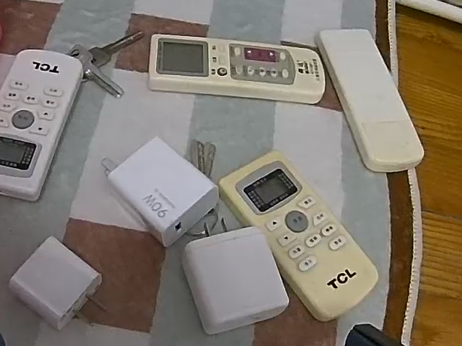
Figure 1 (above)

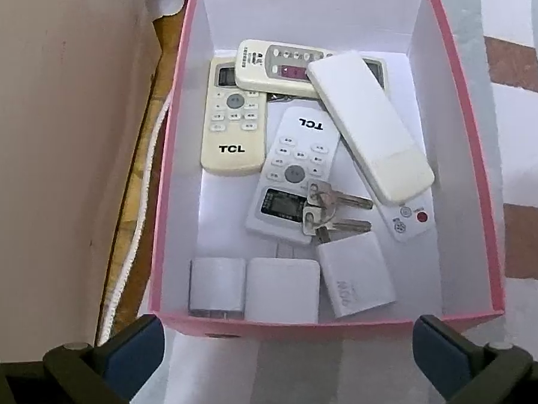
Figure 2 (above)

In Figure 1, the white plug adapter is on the left.
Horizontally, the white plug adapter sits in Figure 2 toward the right.
